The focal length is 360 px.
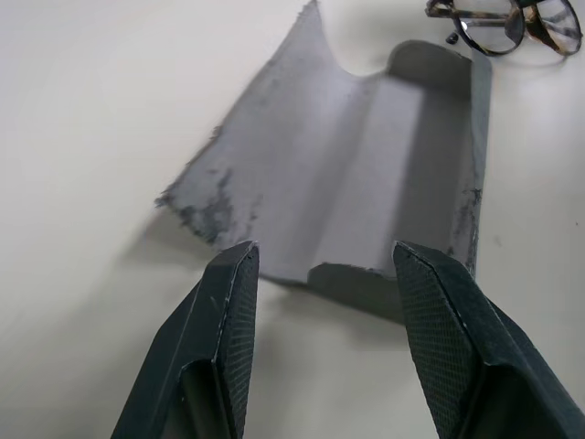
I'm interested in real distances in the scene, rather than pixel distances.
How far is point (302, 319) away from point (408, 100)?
156 millimetres

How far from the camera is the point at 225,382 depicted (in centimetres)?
6.1

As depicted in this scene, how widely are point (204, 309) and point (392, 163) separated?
151mm

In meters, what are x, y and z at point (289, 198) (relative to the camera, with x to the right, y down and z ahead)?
(-0.002, -0.011, 0.177)

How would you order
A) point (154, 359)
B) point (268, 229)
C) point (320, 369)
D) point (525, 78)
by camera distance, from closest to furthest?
point (154, 359) → point (320, 369) → point (268, 229) → point (525, 78)

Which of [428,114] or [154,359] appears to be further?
[428,114]

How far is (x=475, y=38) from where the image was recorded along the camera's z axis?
24.1cm

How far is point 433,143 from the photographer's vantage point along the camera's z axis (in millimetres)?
199

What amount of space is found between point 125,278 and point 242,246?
73 mm

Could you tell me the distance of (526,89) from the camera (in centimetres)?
22.8

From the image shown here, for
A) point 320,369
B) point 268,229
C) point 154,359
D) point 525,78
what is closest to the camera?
point 154,359

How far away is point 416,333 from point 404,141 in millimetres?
141

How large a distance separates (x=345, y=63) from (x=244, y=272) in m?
0.20

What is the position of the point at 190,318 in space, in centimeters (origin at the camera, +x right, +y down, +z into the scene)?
(-1.9, 1.8, 6.7)

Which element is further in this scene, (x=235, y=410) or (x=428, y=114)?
(x=428, y=114)

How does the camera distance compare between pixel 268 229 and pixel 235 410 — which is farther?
pixel 268 229

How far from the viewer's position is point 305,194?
7.07 inches

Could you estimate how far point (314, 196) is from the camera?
0.588 ft

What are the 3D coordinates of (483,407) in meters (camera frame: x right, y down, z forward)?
(0.032, 0.032, 0.061)

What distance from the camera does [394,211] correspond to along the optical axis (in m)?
0.17

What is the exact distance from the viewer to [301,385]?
118 millimetres

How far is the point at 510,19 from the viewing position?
0.791ft

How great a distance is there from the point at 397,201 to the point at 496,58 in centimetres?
15.3
